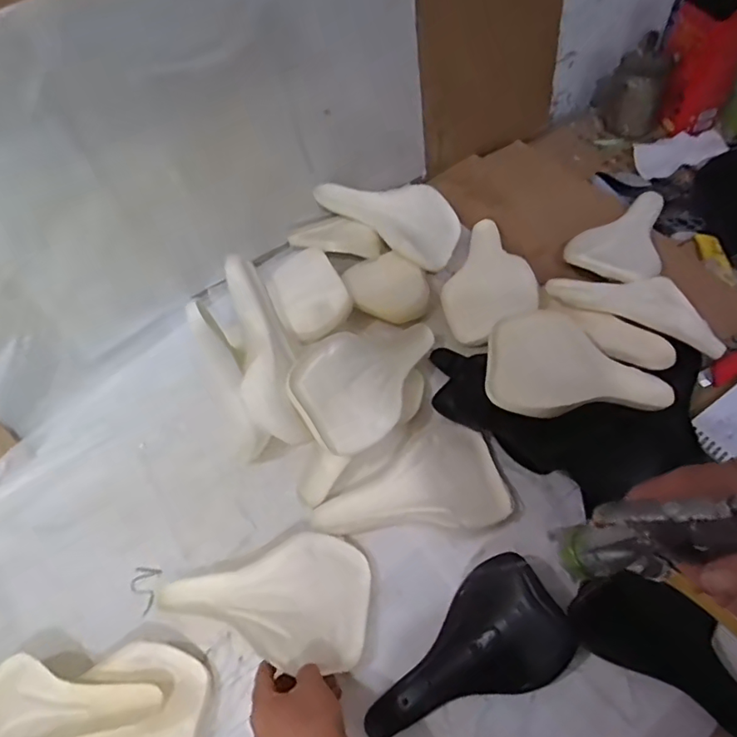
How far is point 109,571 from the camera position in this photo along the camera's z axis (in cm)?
65.8

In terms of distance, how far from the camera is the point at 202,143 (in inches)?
27.49

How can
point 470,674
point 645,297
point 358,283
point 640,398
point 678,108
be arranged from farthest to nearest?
point 678,108 → point 358,283 → point 645,297 → point 640,398 → point 470,674

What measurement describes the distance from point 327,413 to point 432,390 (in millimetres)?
143

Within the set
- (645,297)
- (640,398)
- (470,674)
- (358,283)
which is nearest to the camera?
(470,674)

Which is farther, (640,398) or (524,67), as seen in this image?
(524,67)

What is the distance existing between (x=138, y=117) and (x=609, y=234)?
59.6 centimetres

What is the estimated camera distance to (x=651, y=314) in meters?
0.67

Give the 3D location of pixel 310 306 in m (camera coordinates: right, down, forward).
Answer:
(-0.079, -0.086, 0.780)

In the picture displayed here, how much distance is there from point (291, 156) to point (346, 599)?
58.7cm

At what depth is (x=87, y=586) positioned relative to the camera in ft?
2.15

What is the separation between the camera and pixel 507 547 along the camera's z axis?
0.58 meters

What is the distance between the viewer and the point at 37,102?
1.929ft

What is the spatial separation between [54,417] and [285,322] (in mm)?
332

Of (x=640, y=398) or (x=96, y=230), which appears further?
(x=96, y=230)

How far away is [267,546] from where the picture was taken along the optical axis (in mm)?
621

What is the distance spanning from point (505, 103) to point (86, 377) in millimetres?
959

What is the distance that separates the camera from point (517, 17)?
1.03m

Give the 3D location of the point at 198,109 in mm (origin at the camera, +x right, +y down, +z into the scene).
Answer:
(-199, -305, 672)

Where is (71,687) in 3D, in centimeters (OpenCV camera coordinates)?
(-28.7, 31.1, 55.0)

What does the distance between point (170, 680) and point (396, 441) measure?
13.52 inches

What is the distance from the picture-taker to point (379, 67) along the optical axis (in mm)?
795

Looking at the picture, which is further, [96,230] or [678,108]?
[678,108]
